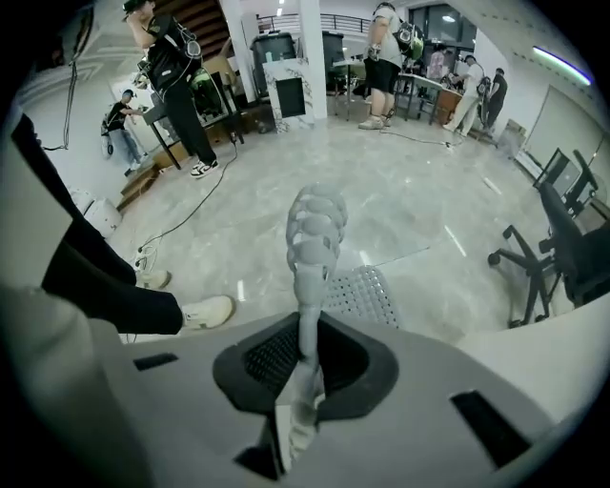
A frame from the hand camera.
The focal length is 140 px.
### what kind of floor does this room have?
it's a shiny, light grey floor with a marble-like look.

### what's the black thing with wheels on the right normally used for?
sitting on

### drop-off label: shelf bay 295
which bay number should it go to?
bay 295

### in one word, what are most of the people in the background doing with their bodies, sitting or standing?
standing

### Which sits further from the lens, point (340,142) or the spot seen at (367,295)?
Given the spot seen at (367,295) and point (340,142), the farther one from the lens is point (340,142).

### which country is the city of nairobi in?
nairobi is in kenya.

